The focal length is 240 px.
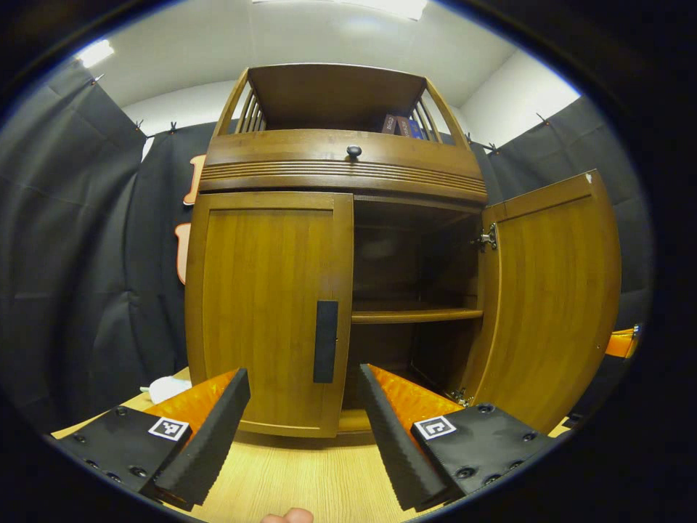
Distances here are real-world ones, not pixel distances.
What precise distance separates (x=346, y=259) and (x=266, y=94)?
0.740 meters

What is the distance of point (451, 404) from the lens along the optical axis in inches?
3.38

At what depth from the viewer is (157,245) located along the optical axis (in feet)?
2.525

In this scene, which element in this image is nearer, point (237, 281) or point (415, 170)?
point (237, 281)

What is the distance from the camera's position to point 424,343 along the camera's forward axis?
2.108 ft

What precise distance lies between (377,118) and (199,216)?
776 millimetres

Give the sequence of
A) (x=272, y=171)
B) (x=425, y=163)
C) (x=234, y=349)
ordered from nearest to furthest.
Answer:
1. (x=234, y=349)
2. (x=272, y=171)
3. (x=425, y=163)

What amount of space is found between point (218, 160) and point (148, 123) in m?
1.799

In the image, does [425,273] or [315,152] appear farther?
[425,273]

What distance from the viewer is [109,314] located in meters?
0.508

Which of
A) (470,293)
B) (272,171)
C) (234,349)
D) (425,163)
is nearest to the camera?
(234,349)

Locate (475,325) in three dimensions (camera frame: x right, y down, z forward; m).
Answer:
(0.266, 0.140, 0.407)

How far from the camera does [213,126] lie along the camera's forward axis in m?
0.845

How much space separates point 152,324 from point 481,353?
1143 millimetres

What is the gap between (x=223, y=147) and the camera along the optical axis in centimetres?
35.0

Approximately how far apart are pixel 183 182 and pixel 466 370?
48.61 inches

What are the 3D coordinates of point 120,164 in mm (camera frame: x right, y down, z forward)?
(-986, -527, 567)

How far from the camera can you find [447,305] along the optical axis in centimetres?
53.0

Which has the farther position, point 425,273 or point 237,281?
point 425,273

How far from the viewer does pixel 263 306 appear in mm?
332

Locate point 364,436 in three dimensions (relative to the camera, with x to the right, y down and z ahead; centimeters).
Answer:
(6.1, 42.0, 36.4)

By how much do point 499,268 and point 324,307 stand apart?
12.39 inches

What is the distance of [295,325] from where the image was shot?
1.104 feet
